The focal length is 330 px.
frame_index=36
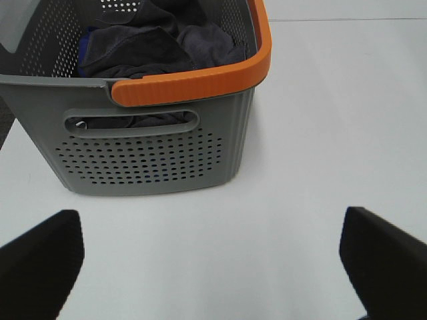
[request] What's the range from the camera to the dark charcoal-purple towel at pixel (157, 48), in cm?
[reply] roughly 41.7 cm
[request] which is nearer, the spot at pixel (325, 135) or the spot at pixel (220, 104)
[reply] the spot at pixel (220, 104)
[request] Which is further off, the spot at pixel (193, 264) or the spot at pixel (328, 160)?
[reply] the spot at pixel (328, 160)
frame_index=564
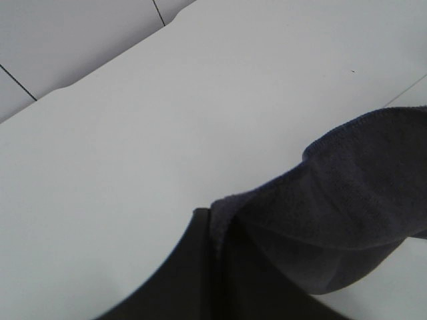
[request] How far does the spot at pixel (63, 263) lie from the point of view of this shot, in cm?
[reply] roughly 57.3 cm
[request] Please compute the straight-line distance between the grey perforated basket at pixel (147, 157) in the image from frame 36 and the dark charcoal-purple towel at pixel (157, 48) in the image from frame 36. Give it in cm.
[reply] roughly 15.3 cm
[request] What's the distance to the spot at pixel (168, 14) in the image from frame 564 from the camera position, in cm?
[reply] roughly 93.7 cm
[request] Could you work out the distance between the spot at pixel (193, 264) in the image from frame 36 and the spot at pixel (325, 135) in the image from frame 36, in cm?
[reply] roughly 26.7 cm
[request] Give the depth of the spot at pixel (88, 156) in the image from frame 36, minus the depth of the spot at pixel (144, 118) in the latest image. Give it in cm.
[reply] -38.1 cm
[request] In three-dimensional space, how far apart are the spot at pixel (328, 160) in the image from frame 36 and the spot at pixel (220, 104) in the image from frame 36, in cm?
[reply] roughly 22.1 cm
